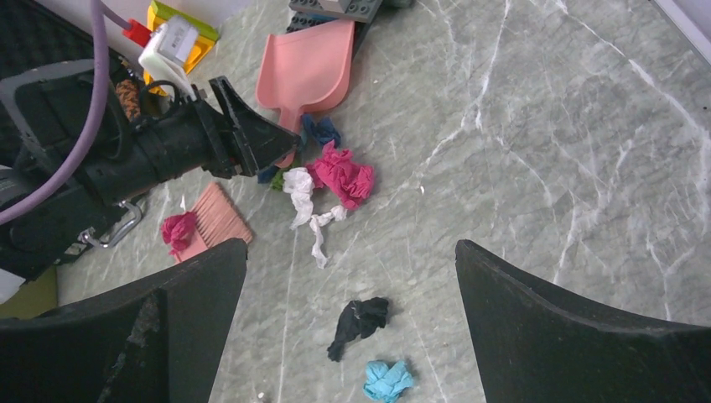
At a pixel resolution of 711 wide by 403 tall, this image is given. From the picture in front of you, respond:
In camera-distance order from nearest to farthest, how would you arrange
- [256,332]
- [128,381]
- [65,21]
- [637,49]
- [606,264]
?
[128,381] < [606,264] < [637,49] < [256,332] < [65,21]

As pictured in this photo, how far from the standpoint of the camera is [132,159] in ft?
1.031

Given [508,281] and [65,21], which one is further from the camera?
[65,21]

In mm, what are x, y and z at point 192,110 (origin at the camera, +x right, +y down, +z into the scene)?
(-162, -85, 345)

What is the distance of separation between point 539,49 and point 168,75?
36.6 cm

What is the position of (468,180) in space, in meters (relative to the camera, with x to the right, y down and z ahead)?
(0.107, -0.019, 0.366)

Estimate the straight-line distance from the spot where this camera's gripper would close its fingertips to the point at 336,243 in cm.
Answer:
26.6

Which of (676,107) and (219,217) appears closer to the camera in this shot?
(676,107)

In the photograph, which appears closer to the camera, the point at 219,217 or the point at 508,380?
the point at 508,380

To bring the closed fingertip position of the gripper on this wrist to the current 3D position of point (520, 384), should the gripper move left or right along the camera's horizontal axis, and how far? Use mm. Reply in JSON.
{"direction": "right", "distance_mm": 44}

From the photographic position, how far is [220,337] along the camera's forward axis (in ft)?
0.411

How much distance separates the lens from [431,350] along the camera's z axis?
0.341 meters

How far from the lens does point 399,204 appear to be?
39.2 centimetres

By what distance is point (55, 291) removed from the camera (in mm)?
628

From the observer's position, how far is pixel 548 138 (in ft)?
1.124

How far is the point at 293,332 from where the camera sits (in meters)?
0.409

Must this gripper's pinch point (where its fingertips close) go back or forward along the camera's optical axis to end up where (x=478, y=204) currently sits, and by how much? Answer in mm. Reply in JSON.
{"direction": "forward", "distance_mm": 206}

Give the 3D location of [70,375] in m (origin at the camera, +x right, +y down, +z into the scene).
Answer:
(-0.051, 0.031, 0.063)

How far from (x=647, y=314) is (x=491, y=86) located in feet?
0.808

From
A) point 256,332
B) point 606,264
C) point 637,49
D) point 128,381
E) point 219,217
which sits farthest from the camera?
point 219,217

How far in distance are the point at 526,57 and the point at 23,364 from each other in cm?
42.1

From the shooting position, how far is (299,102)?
478 millimetres

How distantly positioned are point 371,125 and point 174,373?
0.367 m

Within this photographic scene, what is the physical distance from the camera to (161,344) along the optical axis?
89 millimetres

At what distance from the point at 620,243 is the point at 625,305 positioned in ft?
0.163

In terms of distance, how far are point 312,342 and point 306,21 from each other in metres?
0.420

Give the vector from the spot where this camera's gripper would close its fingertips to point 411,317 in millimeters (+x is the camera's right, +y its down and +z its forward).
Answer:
(54, 97, 208)
